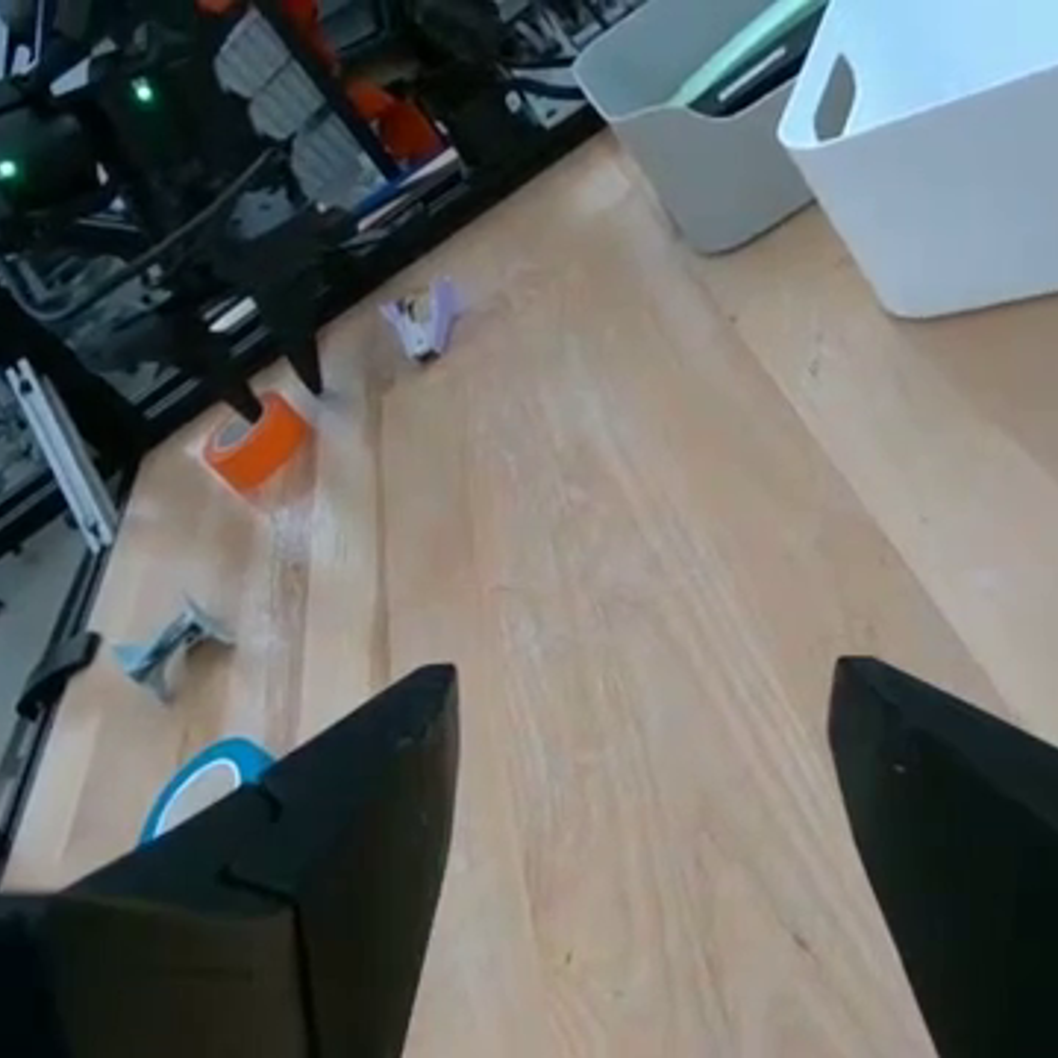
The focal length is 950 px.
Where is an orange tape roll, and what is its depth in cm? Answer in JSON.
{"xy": [248, 451], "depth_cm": 57.4}
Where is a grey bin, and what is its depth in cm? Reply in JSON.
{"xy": [712, 160], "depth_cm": 41.4}
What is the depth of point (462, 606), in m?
0.389
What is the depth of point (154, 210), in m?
0.508
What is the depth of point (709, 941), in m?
0.241
